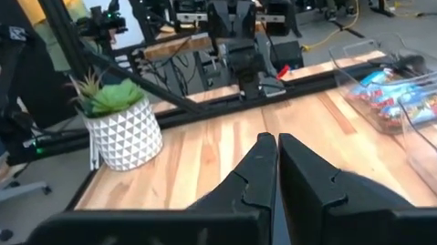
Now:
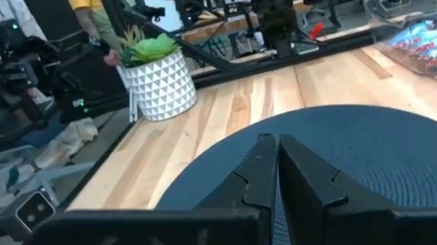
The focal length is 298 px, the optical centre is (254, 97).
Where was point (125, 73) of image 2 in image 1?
[86, 123]
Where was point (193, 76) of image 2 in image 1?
[158, 117]
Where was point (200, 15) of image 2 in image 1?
[162, 28]
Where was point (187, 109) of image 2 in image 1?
[153, 157]
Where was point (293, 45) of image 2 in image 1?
[260, 87]
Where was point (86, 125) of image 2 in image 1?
hidden
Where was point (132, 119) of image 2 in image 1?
[93, 167]
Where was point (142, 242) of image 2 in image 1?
on the gripper
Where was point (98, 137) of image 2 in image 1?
hidden
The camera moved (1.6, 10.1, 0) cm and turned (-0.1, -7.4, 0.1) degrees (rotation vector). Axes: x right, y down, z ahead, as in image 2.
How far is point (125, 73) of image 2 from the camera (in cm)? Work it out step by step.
Match in image 1: (86, 123)
Lens distortion: small
Without the rotation = (86, 123) rotated by (0.1, 7.4, -0.1) degrees = (134, 121)
Parallax in y = 121 - 73 = 48 px
Pixels from centre = 121 - 97 = 24 px
Depth = (focal length * move down - pixels from centre * move ahead) / parallax = (298 * 10.1 - 24 * 0) / 48 = (3009.8 - 0) / 48 = 3009.8 / 48 = 62.7 cm
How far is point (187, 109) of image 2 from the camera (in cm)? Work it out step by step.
Match in image 1: (153, 157)
Lens distortion: small
Without the rotation = (153, 157) rotated by (0.1, 7.4, -0.1) degrees = (194, 155)
Parallax in y = 155 - 109 = 46 px
Pixels from centre = 155 - 97 = 58 px
Depth = (focal length * move down - pixels from centre * move ahead) / parallax = (298 * 10.1 - 58 * 0) / 46 = (3009.8 - 0) / 46 = 3009.8 / 46 = 65.4 cm
